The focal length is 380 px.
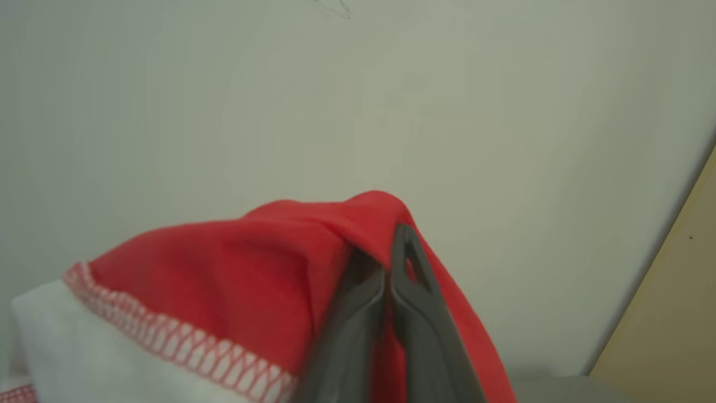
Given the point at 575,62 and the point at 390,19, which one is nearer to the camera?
the point at 390,19

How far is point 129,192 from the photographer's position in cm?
42.2

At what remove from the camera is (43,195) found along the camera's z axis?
0.400 m

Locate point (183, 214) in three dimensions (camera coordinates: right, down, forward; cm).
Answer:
(-19.8, 1.6, 44.4)

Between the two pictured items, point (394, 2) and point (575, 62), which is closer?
point (394, 2)

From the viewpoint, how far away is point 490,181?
0.546 meters

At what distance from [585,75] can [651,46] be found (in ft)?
0.386

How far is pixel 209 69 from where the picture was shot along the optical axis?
0.403 meters

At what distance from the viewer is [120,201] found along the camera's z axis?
422 millimetres

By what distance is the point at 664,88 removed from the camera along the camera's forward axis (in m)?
0.552

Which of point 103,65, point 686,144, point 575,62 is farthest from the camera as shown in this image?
point 686,144

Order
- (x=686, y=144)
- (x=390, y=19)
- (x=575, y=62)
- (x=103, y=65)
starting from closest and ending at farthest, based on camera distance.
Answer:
(x=103, y=65)
(x=390, y=19)
(x=575, y=62)
(x=686, y=144)

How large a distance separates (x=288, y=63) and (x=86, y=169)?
0.768ft

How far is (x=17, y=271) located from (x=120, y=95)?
224 millimetres

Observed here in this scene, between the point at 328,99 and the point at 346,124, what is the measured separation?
3.6cm

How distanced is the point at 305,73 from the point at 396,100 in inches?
4.46

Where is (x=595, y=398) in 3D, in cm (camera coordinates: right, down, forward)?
(43.7, 36.6, 60.5)

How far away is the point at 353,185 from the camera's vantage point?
1.603 ft

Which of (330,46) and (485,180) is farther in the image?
(485,180)

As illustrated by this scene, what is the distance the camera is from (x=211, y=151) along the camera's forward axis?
0.430 meters

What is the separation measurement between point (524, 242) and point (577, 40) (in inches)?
12.67

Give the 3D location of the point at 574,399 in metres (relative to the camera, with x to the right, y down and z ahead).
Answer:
(0.388, 0.357, 0.595)

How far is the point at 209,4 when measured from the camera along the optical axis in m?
0.383
